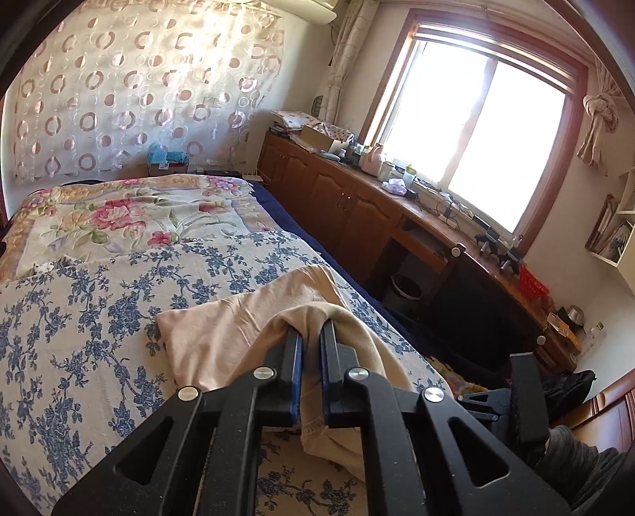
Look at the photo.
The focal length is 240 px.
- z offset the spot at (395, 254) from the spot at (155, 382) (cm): 121
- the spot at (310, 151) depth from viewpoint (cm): 161
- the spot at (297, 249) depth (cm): 46
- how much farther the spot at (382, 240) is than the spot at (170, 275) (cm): 104
